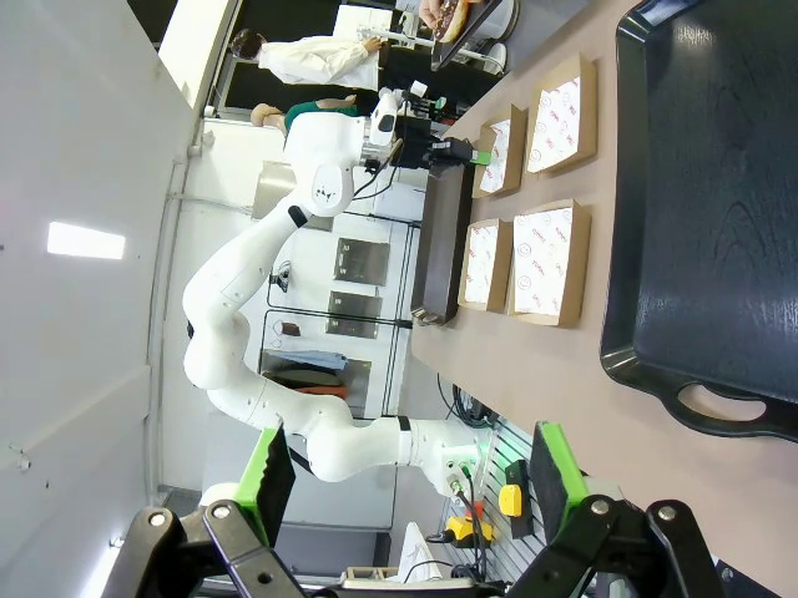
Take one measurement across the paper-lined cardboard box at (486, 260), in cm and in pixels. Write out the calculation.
Physical span ≈ 14.4 cm
Edge pixels: (480, 309), (492, 220)
Span in the image = sqrt((492 - 480)^2 + (309 - 220)^2) = 90 px
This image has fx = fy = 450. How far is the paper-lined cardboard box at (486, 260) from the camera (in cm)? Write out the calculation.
Depth = focal length * physical span / span in the image = 450 * 14.4 / 90 = 72.0 cm
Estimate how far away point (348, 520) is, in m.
4.176
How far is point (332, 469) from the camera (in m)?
0.907
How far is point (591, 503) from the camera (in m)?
0.093
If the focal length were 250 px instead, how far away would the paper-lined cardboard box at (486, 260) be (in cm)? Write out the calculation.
Depth = focal length * physical span / span in the image = 250 * 14.4 / 90 = 40.0 cm
